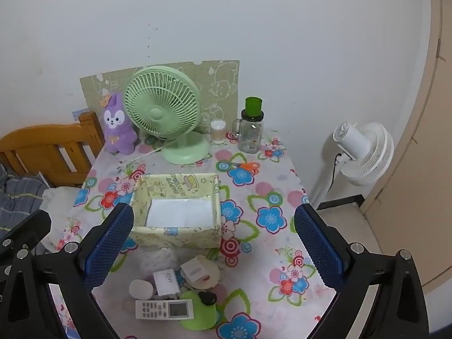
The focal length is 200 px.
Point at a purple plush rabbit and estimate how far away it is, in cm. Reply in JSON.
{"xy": [120, 133], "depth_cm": 64.9}
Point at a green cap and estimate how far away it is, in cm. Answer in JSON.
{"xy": [253, 103], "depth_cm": 57.5}
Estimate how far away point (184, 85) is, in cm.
45.2
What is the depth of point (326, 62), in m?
0.620
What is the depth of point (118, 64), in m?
0.595
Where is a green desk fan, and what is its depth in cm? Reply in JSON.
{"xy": [161, 97], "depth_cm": 45.1}
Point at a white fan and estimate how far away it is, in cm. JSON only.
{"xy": [368, 145], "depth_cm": 63.0}
